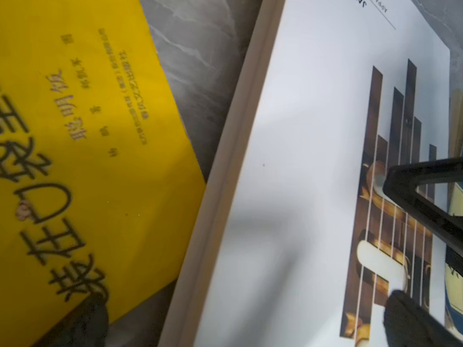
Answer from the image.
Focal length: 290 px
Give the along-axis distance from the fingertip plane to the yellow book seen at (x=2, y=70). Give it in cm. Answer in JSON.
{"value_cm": 3.9}
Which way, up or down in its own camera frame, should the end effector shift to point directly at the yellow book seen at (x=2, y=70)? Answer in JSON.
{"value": "up"}
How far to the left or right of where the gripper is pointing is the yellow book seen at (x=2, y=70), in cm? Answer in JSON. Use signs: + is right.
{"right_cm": -8.3}
